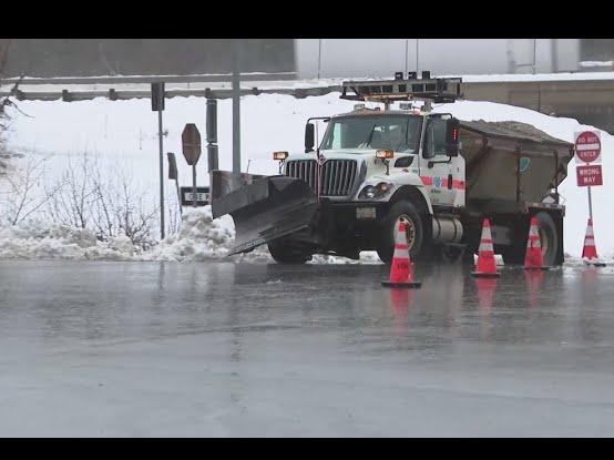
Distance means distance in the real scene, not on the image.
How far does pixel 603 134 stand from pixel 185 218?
97.3 feet

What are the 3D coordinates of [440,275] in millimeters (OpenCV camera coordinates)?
(1910, 650, 19355)

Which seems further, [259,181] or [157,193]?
[157,193]

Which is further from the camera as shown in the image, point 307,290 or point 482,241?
point 482,241

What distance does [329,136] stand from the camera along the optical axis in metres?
22.7

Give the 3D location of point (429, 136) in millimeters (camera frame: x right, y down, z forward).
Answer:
(2021, -1537, 22352)

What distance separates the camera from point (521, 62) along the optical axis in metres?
61.5

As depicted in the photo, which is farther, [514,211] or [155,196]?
[155,196]

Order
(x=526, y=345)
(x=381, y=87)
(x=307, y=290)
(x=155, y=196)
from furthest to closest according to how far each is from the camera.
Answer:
1. (x=155, y=196)
2. (x=381, y=87)
3. (x=307, y=290)
4. (x=526, y=345)

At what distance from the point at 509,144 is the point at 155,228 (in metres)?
11.0

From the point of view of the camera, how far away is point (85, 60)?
69.2 meters

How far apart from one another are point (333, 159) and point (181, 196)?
672cm

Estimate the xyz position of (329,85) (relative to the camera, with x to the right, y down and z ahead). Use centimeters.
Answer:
(97, -615, 5788)

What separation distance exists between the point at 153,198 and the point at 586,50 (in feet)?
119

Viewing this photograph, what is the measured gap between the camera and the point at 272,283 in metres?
17.2

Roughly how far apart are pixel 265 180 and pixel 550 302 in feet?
24.6

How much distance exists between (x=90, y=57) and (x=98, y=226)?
135 feet

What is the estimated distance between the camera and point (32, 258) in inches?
942

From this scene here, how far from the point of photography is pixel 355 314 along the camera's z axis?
1305 centimetres

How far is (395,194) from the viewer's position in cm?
2152

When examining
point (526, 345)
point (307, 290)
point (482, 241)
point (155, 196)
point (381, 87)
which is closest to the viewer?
point (526, 345)

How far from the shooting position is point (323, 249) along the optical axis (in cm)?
2204

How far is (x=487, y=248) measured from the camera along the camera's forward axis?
63.8 feet
